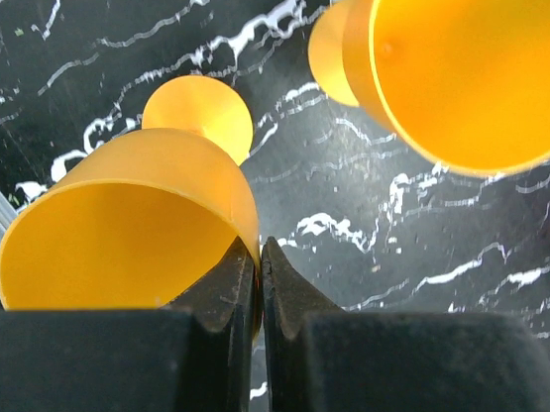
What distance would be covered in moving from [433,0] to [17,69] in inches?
10.67

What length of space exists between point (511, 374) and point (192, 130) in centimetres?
24.4

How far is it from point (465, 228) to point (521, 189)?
0.172 feet

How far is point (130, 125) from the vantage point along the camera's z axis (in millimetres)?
282

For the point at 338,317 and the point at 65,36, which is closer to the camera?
the point at 338,317

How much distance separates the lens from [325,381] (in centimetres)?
3.1

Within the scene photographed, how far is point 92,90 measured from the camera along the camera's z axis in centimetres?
27.2

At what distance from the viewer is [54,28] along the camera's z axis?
257 millimetres

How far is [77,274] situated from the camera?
0.473 feet

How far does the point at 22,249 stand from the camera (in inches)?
4.76

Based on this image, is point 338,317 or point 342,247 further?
point 342,247

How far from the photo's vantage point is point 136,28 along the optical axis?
10.20 inches

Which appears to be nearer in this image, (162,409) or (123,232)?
(162,409)

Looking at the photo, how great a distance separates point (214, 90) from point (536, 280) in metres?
0.317

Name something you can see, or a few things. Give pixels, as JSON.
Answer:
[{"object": "yellow wine glass", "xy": [122, 223]}]

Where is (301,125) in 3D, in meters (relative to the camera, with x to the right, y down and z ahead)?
(0.020, -0.060, 0.288)

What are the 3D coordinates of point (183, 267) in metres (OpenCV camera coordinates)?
(-0.040, 0.027, 0.171)

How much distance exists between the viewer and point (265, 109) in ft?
0.927
